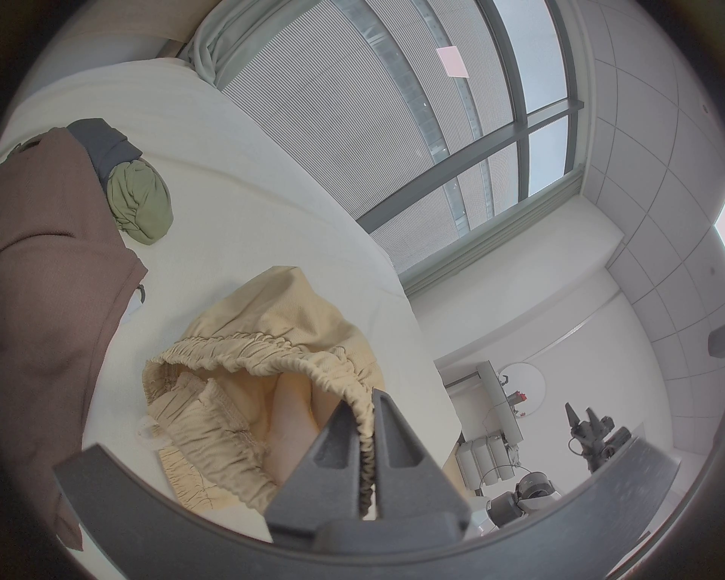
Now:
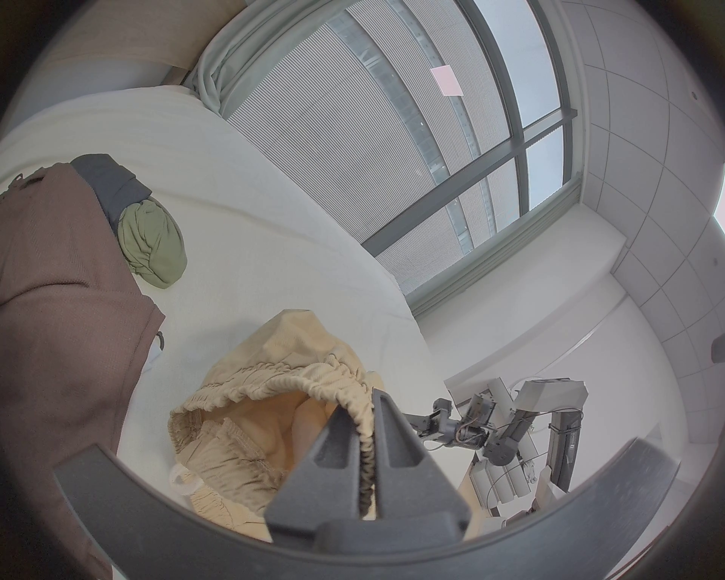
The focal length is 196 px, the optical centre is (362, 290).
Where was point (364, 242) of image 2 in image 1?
[358, 219]
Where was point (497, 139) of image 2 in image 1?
[500, 123]
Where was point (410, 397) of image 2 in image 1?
[400, 373]
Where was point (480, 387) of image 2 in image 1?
[469, 370]
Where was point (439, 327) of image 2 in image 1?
[431, 307]
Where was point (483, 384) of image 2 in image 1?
[472, 367]
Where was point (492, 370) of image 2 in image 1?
[481, 353]
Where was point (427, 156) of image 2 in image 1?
[429, 137]
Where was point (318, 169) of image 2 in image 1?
[314, 142]
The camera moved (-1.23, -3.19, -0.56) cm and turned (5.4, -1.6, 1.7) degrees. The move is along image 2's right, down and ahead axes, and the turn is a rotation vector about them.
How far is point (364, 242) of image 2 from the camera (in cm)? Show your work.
In image 1: (358, 219)
Lens distortion: small
Without the rotation = (358, 219) rotated by (-5.4, 1.6, -1.7) degrees = (362, 239)
Parallax in y = 239 - 242 = -3 px, too small to triangulate
Estimated depth ≈ 157.7 cm
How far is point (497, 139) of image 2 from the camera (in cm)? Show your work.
In image 1: (500, 123)
Lens distortion: too large to triangulate
Estimated depth ≈ 113.5 cm
